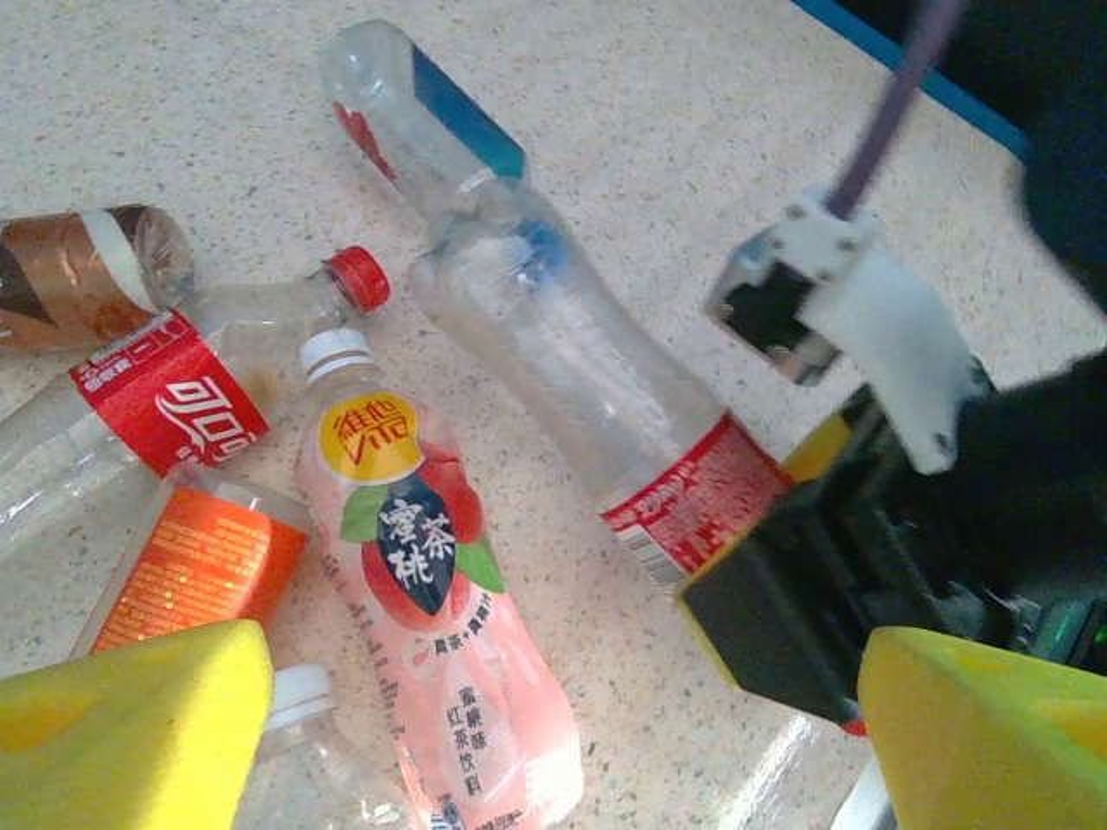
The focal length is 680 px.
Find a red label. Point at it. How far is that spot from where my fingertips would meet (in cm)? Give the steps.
Where the fingertips would meet: at (562, 661), depth ≈ 9.3 cm
Red label: at (159, 388), depth ≈ 25.2 cm
Forward = object depth - fingertip depth = 25.2 - 9.3 = 15.9 cm
Right of the fingertips ≈ -15.0 cm
Down from the fingertips ≈ -4.4 cm
Distance = √(forward² + right² + down²) = √(15.9² + (-15.0)² + (-4.4)²) = 22.3 cm
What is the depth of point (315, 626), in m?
0.284
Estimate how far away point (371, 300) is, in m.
0.308
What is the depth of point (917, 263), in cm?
41.0
